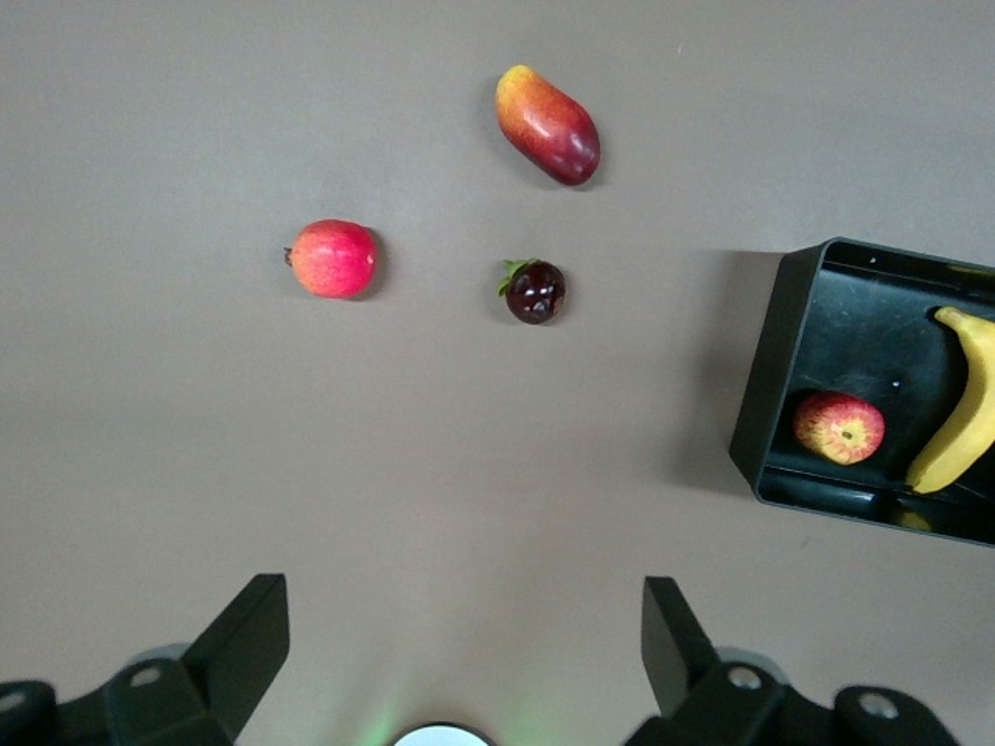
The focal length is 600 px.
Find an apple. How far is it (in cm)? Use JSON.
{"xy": [837, 426], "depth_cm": 56.7}
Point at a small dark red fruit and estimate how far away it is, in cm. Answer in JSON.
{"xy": [534, 288], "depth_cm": 56.7}
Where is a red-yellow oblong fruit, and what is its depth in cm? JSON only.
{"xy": [544, 123], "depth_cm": 53.6}
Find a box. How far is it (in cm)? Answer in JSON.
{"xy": [851, 327], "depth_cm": 61.5}
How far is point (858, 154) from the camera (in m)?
0.58
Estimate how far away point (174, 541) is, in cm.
68.7
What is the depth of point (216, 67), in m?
0.59
